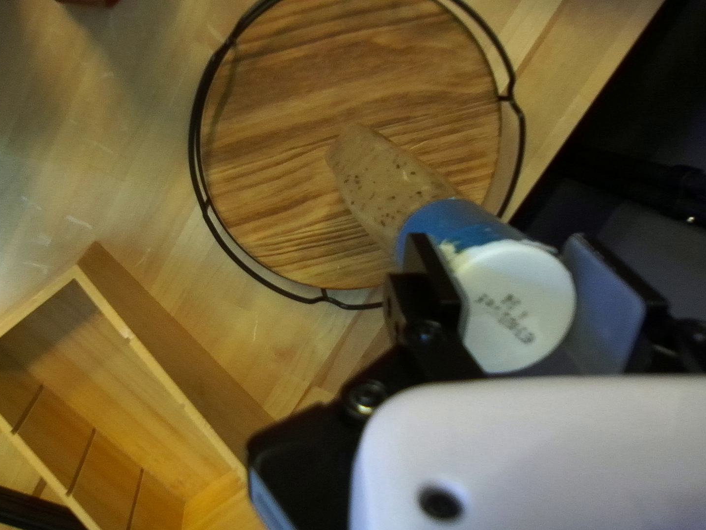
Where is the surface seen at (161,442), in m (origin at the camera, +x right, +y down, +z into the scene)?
(-0.176, 0.164, 0.459)

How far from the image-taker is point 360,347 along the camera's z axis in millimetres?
479

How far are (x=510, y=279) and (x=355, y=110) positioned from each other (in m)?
0.25

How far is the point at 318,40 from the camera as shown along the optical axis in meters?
0.35

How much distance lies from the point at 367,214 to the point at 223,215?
183 millimetres

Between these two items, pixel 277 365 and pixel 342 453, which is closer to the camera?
pixel 342 453

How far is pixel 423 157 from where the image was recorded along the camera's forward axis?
400 mm

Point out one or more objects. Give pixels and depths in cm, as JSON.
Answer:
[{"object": "bottle", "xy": [390, 181], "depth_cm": 22.5}]

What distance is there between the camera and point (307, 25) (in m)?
0.35

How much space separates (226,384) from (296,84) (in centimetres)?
25.4

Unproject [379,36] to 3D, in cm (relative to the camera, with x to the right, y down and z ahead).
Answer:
(1.8, -16.1, 36.2)

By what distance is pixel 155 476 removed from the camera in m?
0.47

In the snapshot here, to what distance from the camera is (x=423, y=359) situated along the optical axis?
0.379ft

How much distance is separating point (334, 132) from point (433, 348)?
0.29 metres

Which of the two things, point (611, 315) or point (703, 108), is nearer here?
point (611, 315)

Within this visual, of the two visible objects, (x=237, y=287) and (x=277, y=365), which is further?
(x=277, y=365)

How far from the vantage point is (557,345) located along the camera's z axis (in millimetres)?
163

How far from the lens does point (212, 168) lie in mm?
367
